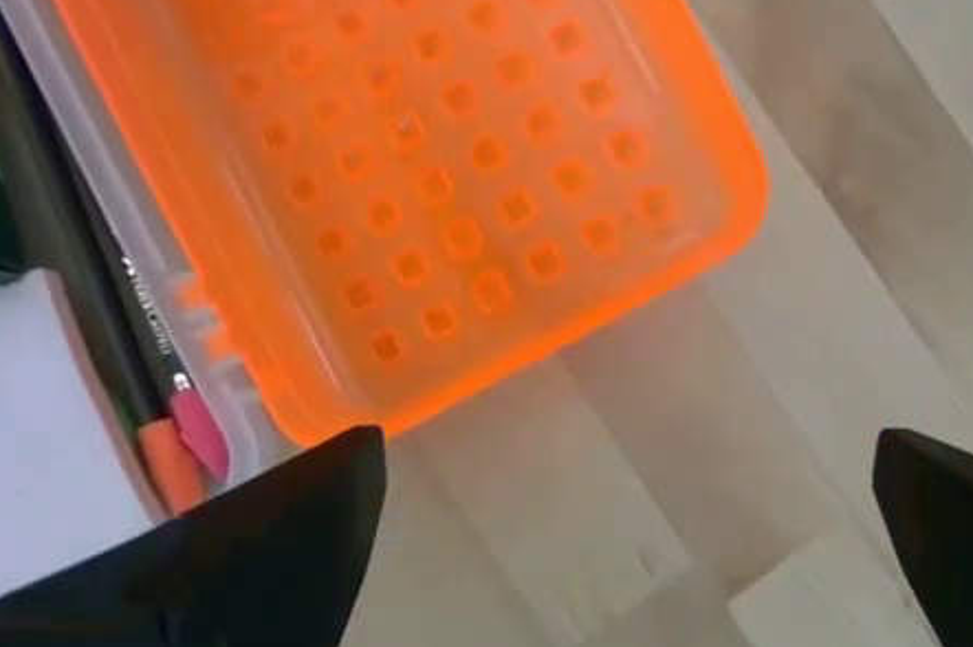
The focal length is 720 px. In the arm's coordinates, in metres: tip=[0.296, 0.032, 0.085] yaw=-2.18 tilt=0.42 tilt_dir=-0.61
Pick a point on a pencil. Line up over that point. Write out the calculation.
Pencil: at (91, 269)
Going straight down, the gripper lands at: (614, 420)
Offset right in the picture ≈ -0.142 m
Offset up in the picture ≈ 0.041 m
Picture right, in the arm's axes = (cos(yaw), sin(yaw)) = (cos(-2.18), sin(-2.18)) = (-0.572, -0.820)
Picture up, in the arm's axes = (-sin(yaw), cos(yaw)) = (0.820, -0.572)
Move = offset right * picture right + offset up * picture up = -0.142 * (-0.572, -0.820) + 0.041 * (0.820, -0.572) = (0.115, 0.093) m
New position = tip + move = (0.296, 0.032) + (0.115, 0.093) = (0.411, 0.125) m
Length of the move = sqrt(0.115^2 + 0.093^2) = 0.148 m
Lined up before moving (within 0.02 m)? 0.148 >= 0.02, so no
